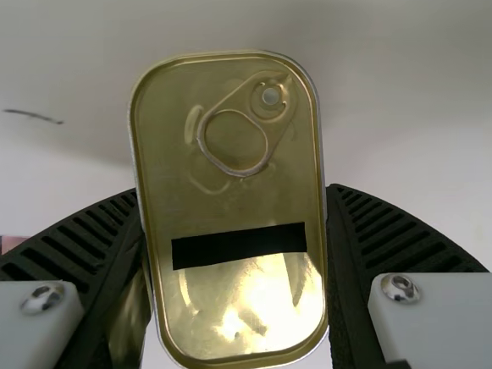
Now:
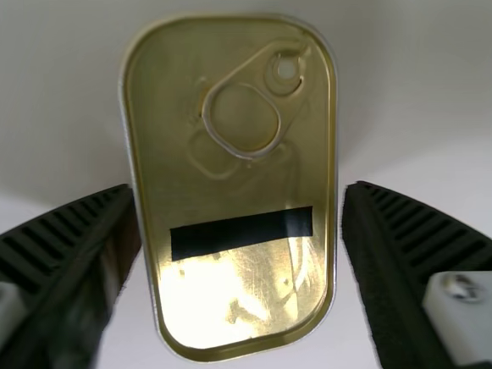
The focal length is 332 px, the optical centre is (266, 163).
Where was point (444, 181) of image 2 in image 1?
[474, 163]
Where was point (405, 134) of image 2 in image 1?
[436, 125]
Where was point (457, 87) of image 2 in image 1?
[476, 82]
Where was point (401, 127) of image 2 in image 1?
[432, 119]
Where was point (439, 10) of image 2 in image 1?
[454, 22]
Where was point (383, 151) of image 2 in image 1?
[419, 140]
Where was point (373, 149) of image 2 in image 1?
[410, 138]
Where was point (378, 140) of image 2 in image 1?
[413, 130]
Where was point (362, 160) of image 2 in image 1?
[402, 148]
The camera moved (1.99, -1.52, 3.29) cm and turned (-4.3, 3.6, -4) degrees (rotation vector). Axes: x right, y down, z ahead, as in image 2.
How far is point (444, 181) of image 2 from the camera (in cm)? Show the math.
Match in image 1: (474, 163)
Lens distortion: small
Corrected for the turn = (474, 163) rotated by (4.3, -3.6, 4) degrees = (447, 152)
Parallax in y = 152 - 181 = -29 px
Pixels from centre = 152 - 163 = -11 px
Depth = (focal length * move down - pixels from centre * move ahead) / parallax = (332 * (-1.52) - (-11) * 3.29) / (-29) = (-504.64 - (-36.19)) / (-29) = -468.45 / (-29) = 16.2 cm
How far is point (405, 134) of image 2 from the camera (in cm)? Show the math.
Match in image 1: (436, 125)
Lens distortion: small
Corrected for the turn = (436, 125) rotated by (4.3, -3.6, 4) degrees = (415, 112)
Parallax in y = 112 - 134 = -22 px
Pixels from centre = 112 - 163 = -51 px
Depth = (focal length * move down - pixels from centre * move ahead) / parallax = (332 * (-1.52) - (-51) * 3.29) / (-22) = (-504.64 - (-167.79)) / (-22) = -336.85 / (-22) = 15.3 cm
